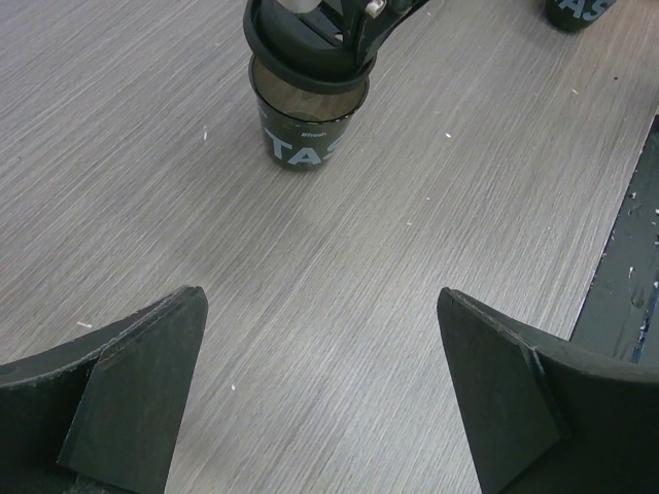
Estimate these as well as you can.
Estimate, in the real 3D scene, the distance from the dark translucent lettered cup @ (304, 134) to the surface at (292, 443).
A: 7.8 centimetres
B: 22.5 centimetres
C: 11.1 centimetres
D: 15.8 centimetres
B
Tell me if the surface at (32, 295) is beyond 20 centimetres from the camera.
A: Yes
B: No
A
Which is farther from the spot the photo was taken from, the surface at (7, 303) or the surface at (501, 14)?
A: the surface at (7, 303)
B: the surface at (501, 14)
B
Compute the depth of the dark translucent lettered cup @ (304, 134) in camera coordinates.
A: 29.5 centimetres
B: 47.0 centimetres
A
Depth to the surface at (219, 236), please.
A: 33.8 centimetres
B: 68.9 centimetres
A
Give me the direct distance from the surface at (7, 303) to the surface at (219, 236).
A: 7.5 centimetres
B: 16.0 centimetres
B
The surface at (183, 163) vs the surface at (292, 443), which is nearer the lens?
A: the surface at (292, 443)
B: the surface at (183, 163)
A
